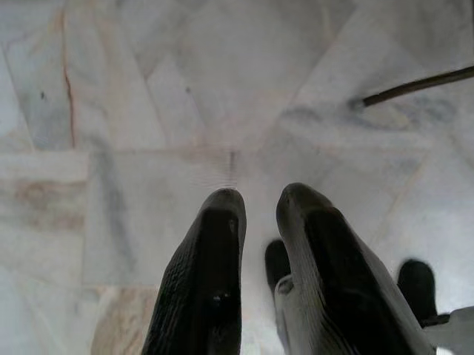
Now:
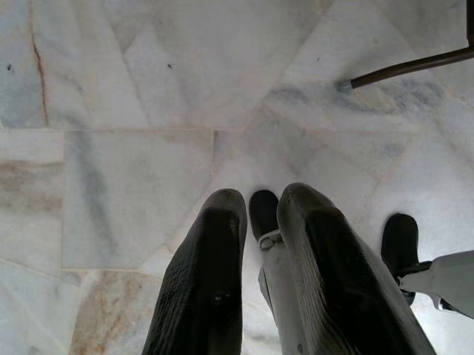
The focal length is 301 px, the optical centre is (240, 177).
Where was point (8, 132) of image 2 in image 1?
[38, 154]
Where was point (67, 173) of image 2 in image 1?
[90, 192]
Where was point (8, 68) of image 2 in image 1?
[41, 96]
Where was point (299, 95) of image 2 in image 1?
[312, 115]
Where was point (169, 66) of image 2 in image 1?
[187, 90]
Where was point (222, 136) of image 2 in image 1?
[238, 155]
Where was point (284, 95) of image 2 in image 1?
[297, 114]
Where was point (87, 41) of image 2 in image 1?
[113, 70]
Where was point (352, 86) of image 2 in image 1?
[365, 105]
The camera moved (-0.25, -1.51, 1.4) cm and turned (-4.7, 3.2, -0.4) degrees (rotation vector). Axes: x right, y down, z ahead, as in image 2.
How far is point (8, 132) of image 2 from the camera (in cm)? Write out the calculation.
In image 1: (38, 154)
Lens distortion: small
With the camera's turn undone = (38, 154) rotated by (4.7, -3.2, 0.4) degrees = (11, 126)
Shift in y = 126 - 132 = -6 px, too small to triangulate
Estimated depth: about 68.5 cm
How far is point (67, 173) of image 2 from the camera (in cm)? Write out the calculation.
In image 1: (90, 192)
Lens distortion: small
With the camera's turn undone = (90, 192) rotated by (4.7, -3.2, 0.4) degrees = (68, 166)
Shift in y = 166 - 173 = -7 px, too small to triangulate
Estimated depth: about 67.8 cm
